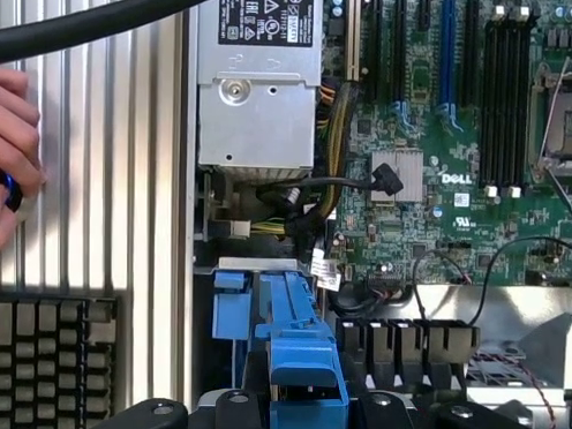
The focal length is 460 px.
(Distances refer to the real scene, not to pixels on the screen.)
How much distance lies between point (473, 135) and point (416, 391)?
22.6cm

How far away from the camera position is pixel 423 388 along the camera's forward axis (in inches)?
12.64

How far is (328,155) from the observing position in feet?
1.051

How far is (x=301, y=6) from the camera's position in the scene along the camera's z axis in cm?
24.8

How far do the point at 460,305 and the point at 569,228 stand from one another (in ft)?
0.385

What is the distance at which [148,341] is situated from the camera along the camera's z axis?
1.332 feet

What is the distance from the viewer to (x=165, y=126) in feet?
1.351

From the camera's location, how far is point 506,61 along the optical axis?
1.335 ft

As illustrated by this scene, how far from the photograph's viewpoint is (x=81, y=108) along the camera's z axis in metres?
0.410

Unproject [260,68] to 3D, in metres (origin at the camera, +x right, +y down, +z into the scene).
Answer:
(-0.014, -0.078, 0.247)

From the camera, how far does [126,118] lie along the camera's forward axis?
41.2cm

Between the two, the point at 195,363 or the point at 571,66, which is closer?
the point at 195,363

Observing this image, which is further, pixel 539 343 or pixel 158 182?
pixel 158 182

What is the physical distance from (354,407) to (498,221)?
347 millimetres

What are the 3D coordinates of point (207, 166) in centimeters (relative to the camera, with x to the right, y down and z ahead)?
(-4.4, -2.7, 25.3)

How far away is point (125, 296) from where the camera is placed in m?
0.410

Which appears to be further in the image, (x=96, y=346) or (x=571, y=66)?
(x=571, y=66)

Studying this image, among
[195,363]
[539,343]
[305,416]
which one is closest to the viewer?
[305,416]

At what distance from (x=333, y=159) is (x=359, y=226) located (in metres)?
0.103

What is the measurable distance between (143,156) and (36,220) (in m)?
0.117

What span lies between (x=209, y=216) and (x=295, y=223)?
0.248 feet

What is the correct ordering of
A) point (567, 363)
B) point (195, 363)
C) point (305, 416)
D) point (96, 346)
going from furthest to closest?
point (96, 346), point (567, 363), point (195, 363), point (305, 416)

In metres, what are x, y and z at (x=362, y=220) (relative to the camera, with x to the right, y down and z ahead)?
(0.067, 0.006, 0.404)
